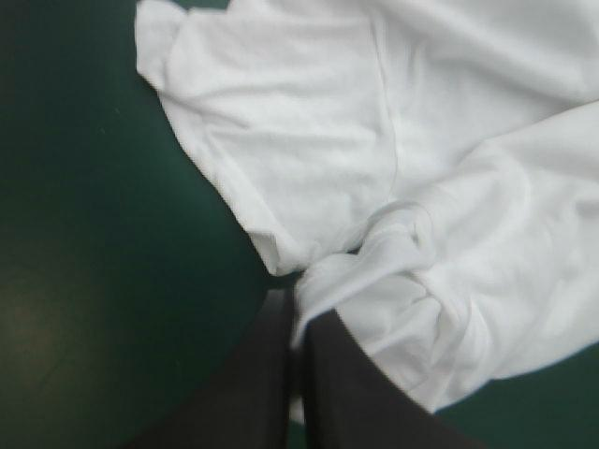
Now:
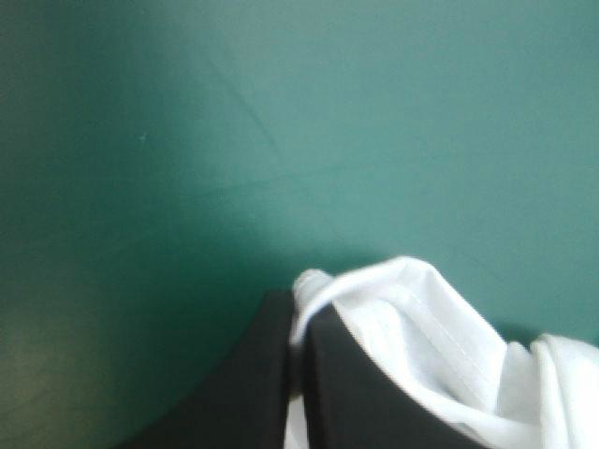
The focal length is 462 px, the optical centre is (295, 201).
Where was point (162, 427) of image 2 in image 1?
on the gripper
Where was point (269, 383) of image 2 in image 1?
on the gripper
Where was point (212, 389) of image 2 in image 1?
on the gripper
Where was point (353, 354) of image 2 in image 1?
on the gripper
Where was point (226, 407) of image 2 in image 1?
on the gripper
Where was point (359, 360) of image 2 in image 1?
on the gripper
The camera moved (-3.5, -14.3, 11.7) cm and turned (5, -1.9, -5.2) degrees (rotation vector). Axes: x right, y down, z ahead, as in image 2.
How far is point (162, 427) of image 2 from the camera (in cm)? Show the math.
In image 1: it moves with the camera, so can't triangulate
Depth by eye: about 6.3 cm
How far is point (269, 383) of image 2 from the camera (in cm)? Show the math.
In image 1: it moves with the camera, so can't triangulate
Depth by eye: about 7.5 cm
